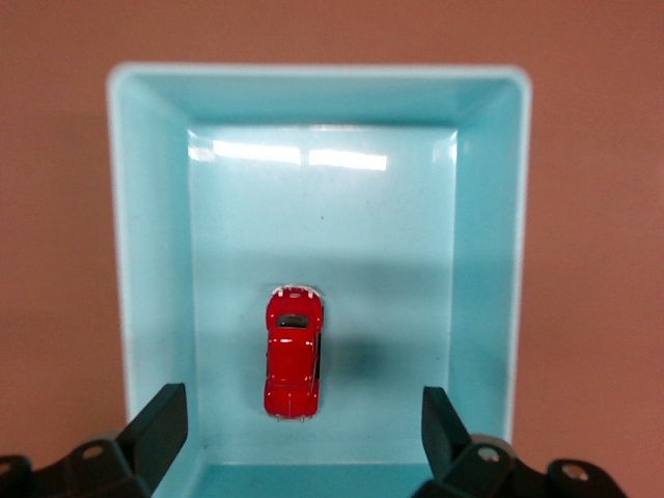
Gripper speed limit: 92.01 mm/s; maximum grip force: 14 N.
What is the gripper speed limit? The gripper speed limit is 92.01 mm/s.
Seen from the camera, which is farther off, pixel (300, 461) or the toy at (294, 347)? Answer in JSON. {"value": "pixel (300, 461)"}
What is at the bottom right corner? A black gripper finger.
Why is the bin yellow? It isn't yellow; it's light blue.
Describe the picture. A red toy car sits in a light blue bin on a reddish-brown surface, with two black gripper fingers at the bottom edge.
